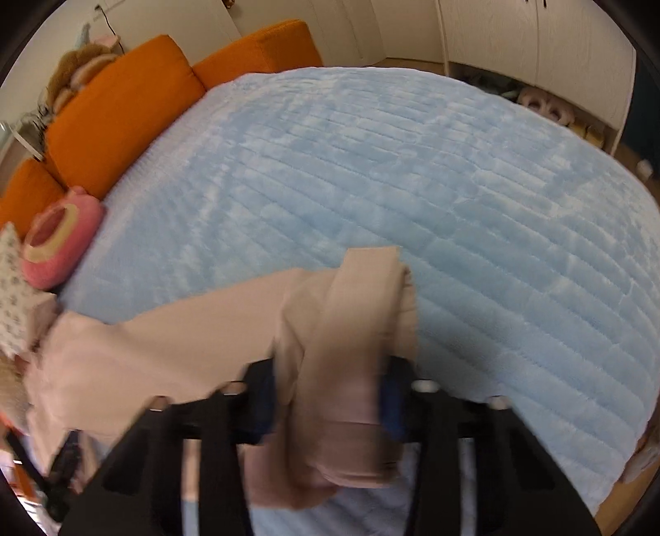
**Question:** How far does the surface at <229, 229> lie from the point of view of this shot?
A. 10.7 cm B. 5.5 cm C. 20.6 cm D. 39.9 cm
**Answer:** C

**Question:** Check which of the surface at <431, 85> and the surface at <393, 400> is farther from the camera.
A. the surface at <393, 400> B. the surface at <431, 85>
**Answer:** B

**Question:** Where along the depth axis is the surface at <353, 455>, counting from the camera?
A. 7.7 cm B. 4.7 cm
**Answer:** A

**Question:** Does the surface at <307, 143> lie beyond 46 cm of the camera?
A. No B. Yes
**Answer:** A

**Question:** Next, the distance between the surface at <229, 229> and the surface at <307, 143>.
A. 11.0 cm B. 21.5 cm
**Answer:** A

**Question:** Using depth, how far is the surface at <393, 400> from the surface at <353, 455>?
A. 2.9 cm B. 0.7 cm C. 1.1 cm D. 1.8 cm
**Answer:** A

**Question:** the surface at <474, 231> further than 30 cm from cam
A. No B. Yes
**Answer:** A

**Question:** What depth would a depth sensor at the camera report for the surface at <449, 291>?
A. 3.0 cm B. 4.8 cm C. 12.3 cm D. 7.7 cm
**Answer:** C

